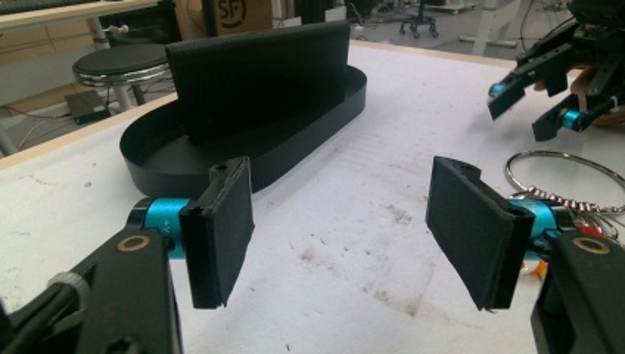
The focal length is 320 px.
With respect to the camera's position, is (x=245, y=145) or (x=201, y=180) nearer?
(x=201, y=180)

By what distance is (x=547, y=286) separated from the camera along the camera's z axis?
72 mm

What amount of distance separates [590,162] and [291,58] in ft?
0.95

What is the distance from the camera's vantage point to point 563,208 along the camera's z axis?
82 mm

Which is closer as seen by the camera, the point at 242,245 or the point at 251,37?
the point at 242,245

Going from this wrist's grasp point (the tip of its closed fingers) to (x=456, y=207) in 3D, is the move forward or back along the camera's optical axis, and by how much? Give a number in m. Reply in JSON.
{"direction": "back", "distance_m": 0.020}

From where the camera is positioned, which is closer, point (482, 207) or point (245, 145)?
point (482, 207)

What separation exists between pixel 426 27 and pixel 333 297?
3.84 meters

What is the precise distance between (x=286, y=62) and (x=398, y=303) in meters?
0.25

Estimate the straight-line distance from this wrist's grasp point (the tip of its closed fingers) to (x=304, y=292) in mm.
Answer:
93

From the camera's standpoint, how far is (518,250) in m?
0.07

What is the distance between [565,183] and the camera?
0.26 meters

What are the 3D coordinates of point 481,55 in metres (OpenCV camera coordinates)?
(1.260, -0.909, 2.377)

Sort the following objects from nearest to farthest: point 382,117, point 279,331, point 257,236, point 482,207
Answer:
1. point 482,207
2. point 279,331
3. point 257,236
4. point 382,117

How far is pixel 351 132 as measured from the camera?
33.7cm

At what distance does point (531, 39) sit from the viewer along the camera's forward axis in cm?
277.2

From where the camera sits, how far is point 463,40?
293.8 cm

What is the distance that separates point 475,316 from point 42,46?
195.3 centimetres

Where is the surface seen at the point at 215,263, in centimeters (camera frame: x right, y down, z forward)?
(-2.3, 2.1, 7.7)

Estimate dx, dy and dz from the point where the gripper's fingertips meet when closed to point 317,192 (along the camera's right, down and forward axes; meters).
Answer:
(-0.006, 0.005, 0.145)

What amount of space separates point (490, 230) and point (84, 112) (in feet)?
7.39

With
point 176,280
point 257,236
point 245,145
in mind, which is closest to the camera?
point 176,280

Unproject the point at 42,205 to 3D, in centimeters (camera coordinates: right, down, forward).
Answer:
(-21.8, 2.3, 25.5)

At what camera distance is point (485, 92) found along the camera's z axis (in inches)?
16.46

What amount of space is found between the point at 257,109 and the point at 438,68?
31.4cm

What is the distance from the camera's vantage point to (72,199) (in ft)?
0.85

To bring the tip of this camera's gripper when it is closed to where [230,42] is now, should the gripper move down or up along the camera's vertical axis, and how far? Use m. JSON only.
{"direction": "up", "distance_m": 0.129}
